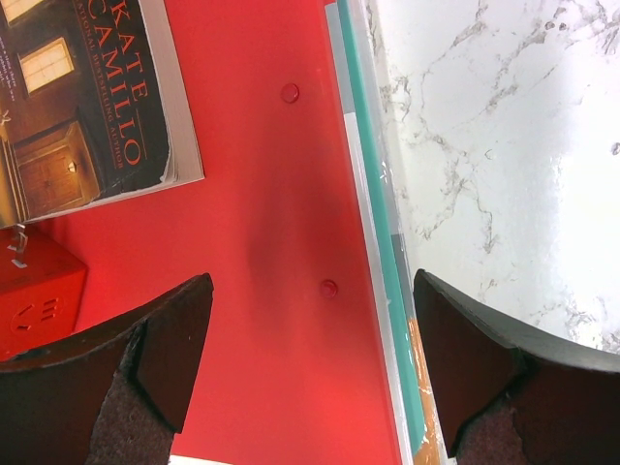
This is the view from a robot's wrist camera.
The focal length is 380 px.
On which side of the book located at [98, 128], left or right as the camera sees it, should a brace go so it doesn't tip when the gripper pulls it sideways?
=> right
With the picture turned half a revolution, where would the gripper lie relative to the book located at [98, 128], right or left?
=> left
